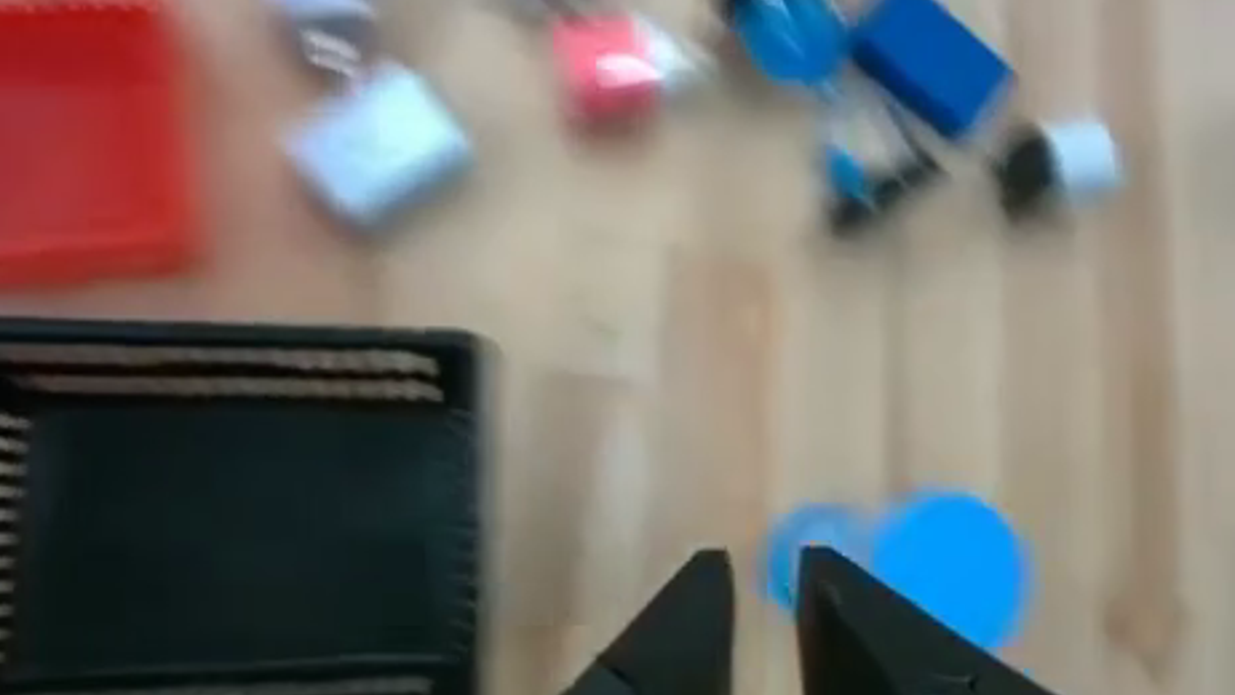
Which vertical rule-of-thirds line is the blue spool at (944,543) nearer to: left or right?
Answer:
Right.
Rotate this image 180 degrees: would the blue spool then appear lower than the dark blue block at (923,52)?
Answer:
No.
In the picture, is moving to the blue spool from the centre a move towards or away from the left edge?
Answer:
Away from.
In OpenGL-style texture coordinates with v = 0 at the bottom of the image, which has the smaller v, the dark blue block at (923,52) or the blue spool?
Answer:
The blue spool.
If two balls were rolled at equal speed straight from the camera, one to the blue spool and one to the dark blue block at (923,52), which object would be hit first, the blue spool or the dark blue block at (923,52)?
Answer:
The blue spool.
